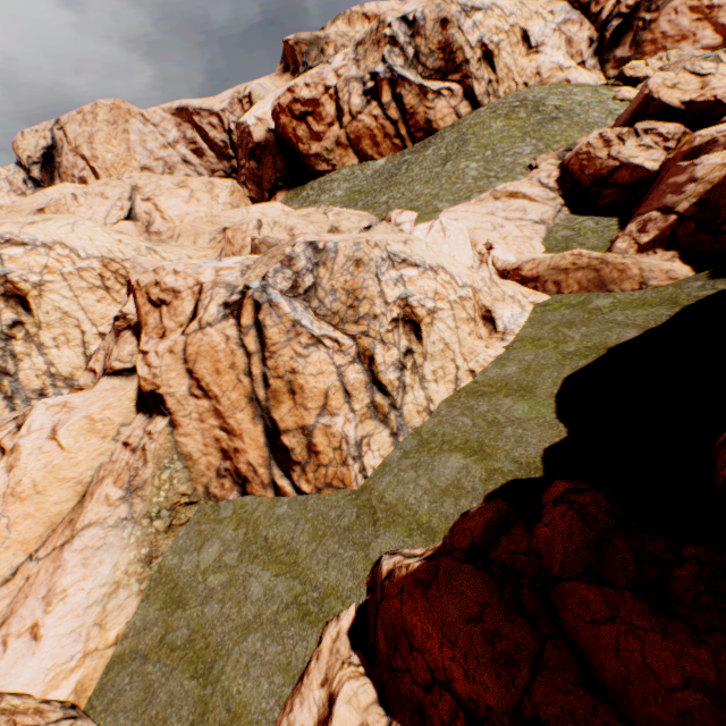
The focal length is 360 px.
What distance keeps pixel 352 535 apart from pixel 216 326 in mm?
9152

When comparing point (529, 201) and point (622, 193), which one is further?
point (529, 201)

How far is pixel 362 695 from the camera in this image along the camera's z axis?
7562 mm

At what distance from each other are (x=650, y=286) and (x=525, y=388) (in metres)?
7.45

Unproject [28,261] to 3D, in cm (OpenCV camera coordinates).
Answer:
(-2183, -663, 2372)

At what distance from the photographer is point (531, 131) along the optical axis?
3597 cm

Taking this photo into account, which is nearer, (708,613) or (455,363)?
(708,613)

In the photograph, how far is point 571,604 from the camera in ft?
22.2

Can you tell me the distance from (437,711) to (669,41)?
78432mm

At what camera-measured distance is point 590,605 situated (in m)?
6.59

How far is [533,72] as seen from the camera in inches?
1896

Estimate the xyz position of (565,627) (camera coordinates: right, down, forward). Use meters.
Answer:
(3.69, 4.83, 6.62)

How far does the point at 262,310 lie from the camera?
43.6ft

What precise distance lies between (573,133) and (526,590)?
41277mm

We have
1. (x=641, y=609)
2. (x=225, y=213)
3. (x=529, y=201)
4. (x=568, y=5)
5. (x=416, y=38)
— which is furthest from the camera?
(x=568, y=5)

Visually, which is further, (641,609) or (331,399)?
(331,399)

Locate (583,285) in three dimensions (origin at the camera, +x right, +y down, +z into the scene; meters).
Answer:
(10.22, -3.60, 16.81)

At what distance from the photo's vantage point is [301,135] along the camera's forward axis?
49500 millimetres

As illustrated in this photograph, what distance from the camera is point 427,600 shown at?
7.49 meters

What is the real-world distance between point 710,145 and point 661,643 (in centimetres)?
2390

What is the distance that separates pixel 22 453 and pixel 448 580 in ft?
57.4

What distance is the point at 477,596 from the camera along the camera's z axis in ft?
24.1

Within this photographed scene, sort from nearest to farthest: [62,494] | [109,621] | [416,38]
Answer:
[109,621] < [62,494] < [416,38]
